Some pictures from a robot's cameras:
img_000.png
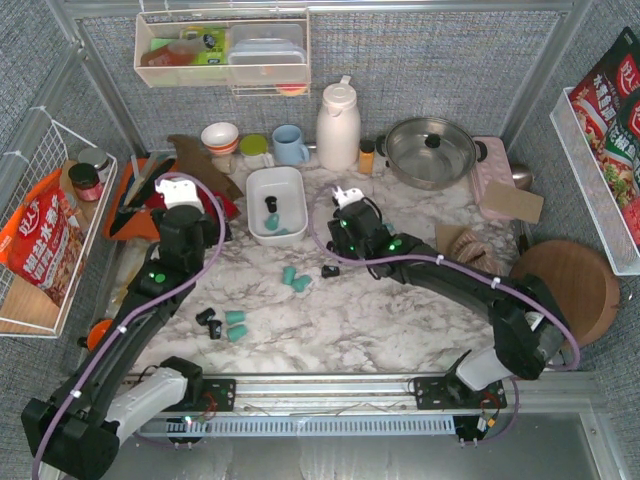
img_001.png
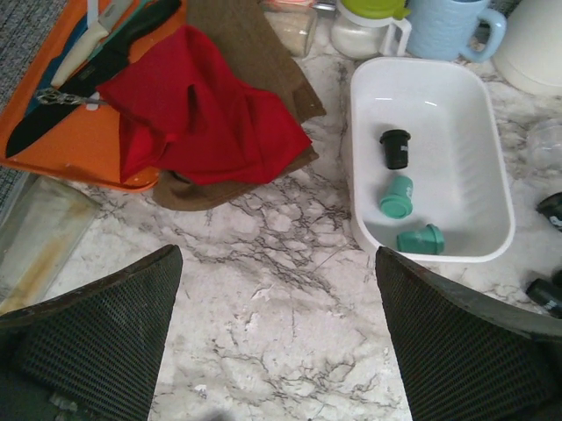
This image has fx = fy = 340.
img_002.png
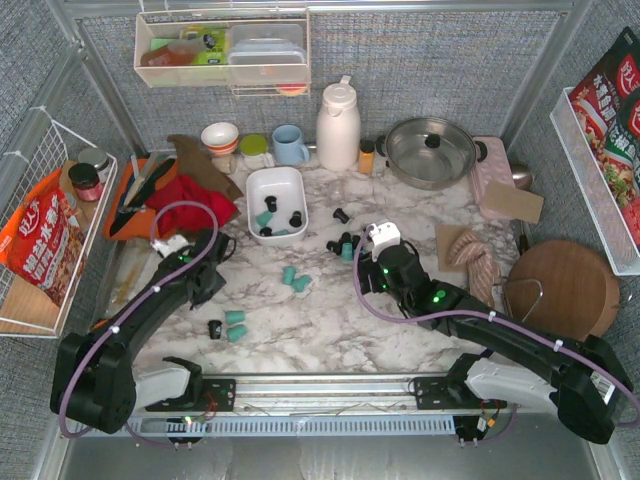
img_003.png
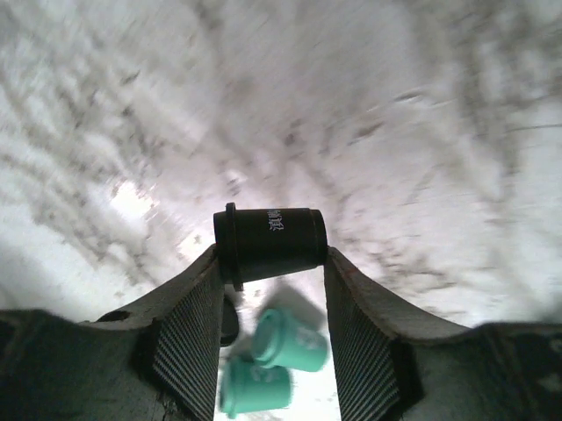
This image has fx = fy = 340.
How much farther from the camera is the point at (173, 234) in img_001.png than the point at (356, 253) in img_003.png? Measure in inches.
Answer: 6.9 inches
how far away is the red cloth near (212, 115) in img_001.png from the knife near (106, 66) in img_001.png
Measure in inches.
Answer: around 10.1 inches
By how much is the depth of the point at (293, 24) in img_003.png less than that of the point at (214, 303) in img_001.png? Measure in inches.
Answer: 7.4 inches
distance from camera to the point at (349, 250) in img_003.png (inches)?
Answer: around 8.4 inches
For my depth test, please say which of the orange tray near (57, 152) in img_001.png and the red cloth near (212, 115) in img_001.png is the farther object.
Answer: the orange tray
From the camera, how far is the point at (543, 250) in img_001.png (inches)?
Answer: around 15.7 inches
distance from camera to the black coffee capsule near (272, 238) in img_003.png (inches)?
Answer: around 5.4 inches
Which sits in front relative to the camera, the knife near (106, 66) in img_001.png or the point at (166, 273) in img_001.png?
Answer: the point at (166, 273) in img_001.png
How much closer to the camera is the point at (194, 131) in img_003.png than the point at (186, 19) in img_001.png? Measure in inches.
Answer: 10.7 inches
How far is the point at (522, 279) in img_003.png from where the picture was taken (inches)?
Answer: around 8.8 inches
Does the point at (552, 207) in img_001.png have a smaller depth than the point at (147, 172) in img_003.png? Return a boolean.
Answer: false
